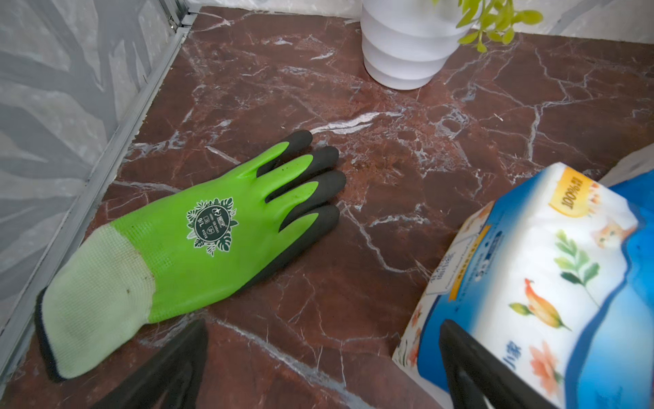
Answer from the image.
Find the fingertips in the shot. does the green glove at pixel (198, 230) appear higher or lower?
In the shot, the green glove at pixel (198, 230) appears higher than the fingertips.
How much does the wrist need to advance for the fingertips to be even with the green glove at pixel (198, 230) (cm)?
The gripper's remaining advance to be level with the green glove at pixel (198, 230) is 9.1 cm.
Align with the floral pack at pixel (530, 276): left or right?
The floral pack at pixel (530, 276) is positioned to the gripper's right.
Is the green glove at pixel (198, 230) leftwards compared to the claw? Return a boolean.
True
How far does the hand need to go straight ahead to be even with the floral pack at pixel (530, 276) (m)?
The approach-axis offset between the TCP and the floral pack at pixel (530, 276) is 0.016 m.
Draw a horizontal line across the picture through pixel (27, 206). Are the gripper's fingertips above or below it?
The gripper's fingertips appear below pixel (27, 206) in the picture.
